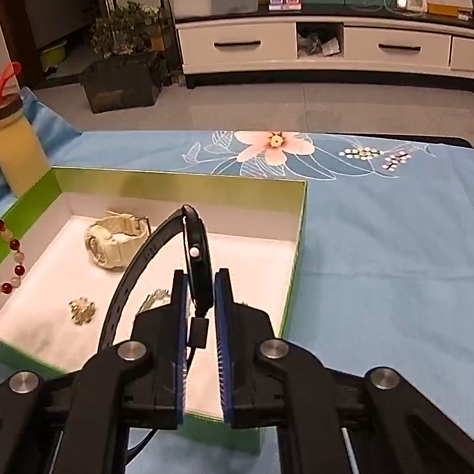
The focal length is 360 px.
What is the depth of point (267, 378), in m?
0.07
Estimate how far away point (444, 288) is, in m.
0.26
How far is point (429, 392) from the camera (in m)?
0.19
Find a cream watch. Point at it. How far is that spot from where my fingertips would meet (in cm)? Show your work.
Where the fingertips would meet: pixel (206, 287), depth ≈ 12.9 cm
Cream watch: pixel (110, 252), depth ≈ 32.1 cm
Forward = object depth − fingertip depth = 32.1 − 12.9 = 19.2 cm
Right of the fingertips ≈ -8.8 cm
Down from the fingertips ≈ 2.3 cm
Straight-line distance = √(forward² + right² + down²) = √(19.2² + (-8.8)² + 2.3²) = 21.2 cm
